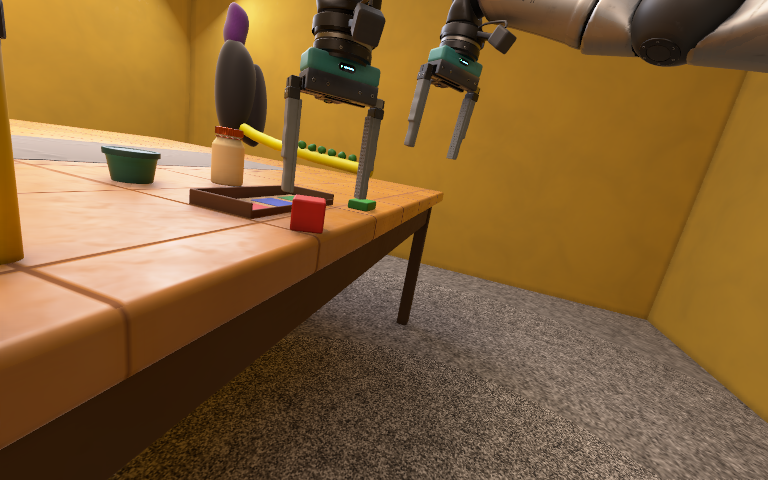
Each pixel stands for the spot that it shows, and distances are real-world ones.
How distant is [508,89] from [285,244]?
2.69 meters

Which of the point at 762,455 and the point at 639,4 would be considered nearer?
the point at 639,4

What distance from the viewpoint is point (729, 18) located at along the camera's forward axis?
28.4 cm

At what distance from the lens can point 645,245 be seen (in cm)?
241.1

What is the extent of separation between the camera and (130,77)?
2788 millimetres

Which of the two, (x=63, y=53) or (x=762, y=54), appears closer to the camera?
(x=762, y=54)

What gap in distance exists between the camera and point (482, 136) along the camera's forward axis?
2602 mm

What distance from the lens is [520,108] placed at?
8.157 ft

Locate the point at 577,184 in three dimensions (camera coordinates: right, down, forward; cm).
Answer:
(150.9, -43.3, 246.8)

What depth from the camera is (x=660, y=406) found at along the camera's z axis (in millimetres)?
1430

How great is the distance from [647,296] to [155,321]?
3.19 meters

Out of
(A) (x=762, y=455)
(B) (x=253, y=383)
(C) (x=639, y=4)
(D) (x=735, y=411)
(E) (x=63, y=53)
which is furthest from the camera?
(E) (x=63, y=53)

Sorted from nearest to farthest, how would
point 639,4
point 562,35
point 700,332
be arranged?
1. point 639,4
2. point 562,35
3. point 700,332

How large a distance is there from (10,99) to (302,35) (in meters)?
2.13

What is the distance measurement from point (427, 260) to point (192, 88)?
3.03 m

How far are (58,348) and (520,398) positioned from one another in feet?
4.94

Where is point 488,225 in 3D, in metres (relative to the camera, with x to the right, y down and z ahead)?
(0.897, -0.124, 2.716)

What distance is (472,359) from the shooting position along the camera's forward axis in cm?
154.1

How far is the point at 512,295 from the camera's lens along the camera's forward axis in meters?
2.52

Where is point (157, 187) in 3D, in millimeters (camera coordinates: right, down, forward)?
(-360, -83, 503)

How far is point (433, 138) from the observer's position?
106.96 inches

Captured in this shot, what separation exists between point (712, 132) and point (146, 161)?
3.19 metres

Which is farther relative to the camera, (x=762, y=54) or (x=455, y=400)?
(x=455, y=400)
